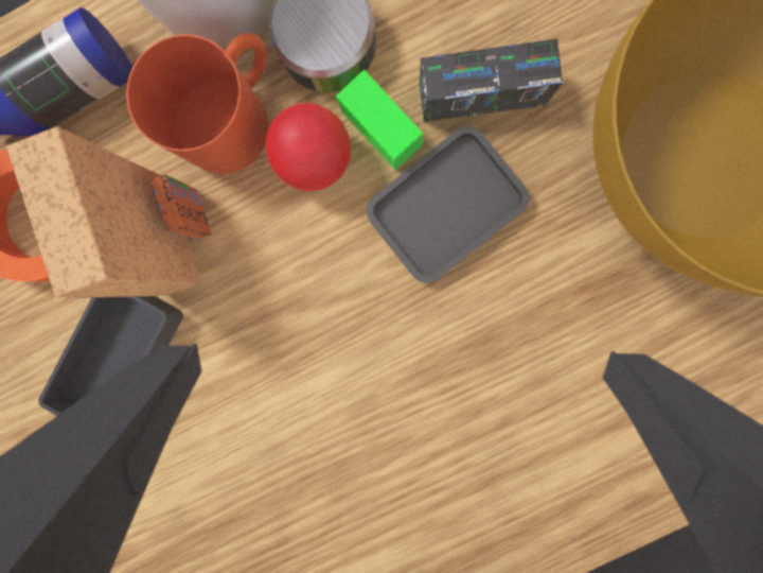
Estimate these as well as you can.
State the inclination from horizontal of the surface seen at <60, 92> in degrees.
61

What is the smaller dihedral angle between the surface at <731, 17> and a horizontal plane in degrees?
52

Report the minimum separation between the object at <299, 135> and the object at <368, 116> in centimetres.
1

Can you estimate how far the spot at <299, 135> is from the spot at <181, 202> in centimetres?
11

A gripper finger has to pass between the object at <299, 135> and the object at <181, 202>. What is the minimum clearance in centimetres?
8

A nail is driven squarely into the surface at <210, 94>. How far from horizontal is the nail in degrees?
90

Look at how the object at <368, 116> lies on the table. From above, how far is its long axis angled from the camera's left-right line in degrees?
48

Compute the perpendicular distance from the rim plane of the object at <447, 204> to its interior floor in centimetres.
1

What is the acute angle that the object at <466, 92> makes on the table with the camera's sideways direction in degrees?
6

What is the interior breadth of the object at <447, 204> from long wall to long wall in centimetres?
8

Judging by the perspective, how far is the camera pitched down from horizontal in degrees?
87

